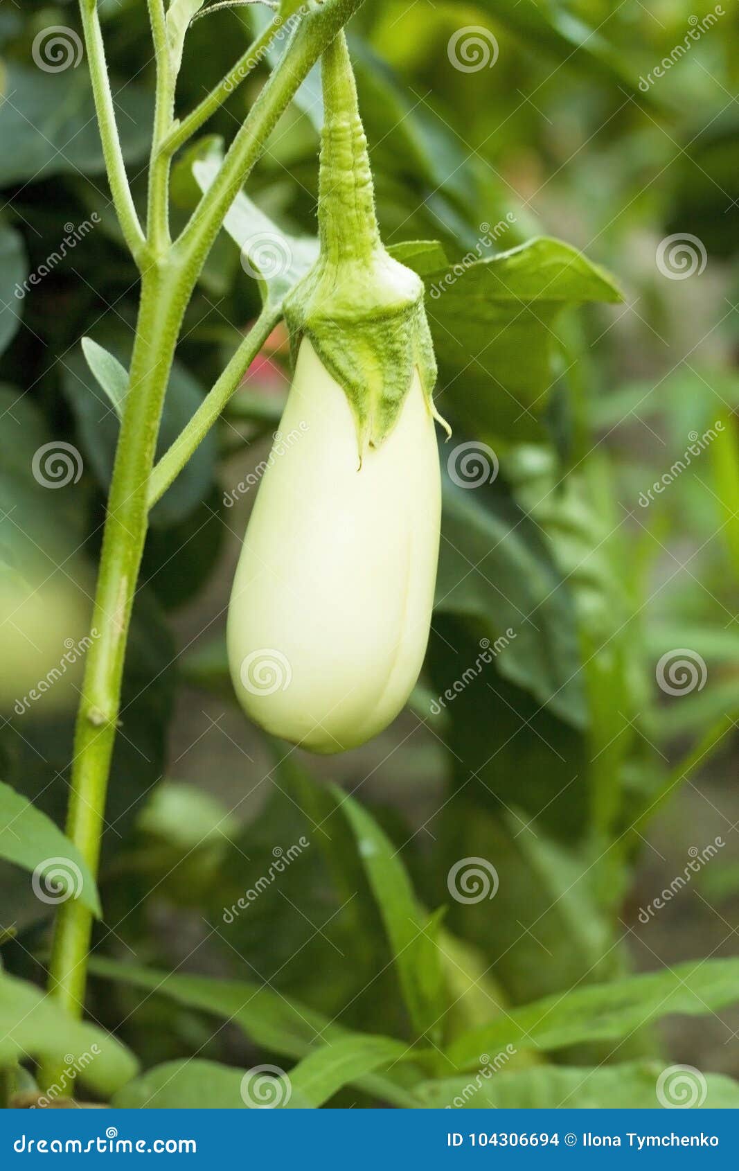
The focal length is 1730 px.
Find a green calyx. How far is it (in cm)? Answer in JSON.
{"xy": [359, 279], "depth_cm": 52.5}
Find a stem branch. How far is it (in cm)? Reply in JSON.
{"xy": [220, 90], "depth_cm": 53.1}
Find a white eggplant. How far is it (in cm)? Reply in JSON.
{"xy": [337, 568], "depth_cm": 51.5}
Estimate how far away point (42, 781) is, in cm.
68.7
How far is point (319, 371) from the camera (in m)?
0.529
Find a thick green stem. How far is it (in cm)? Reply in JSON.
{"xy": [115, 614], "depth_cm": 55.8}
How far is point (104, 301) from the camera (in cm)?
78.7
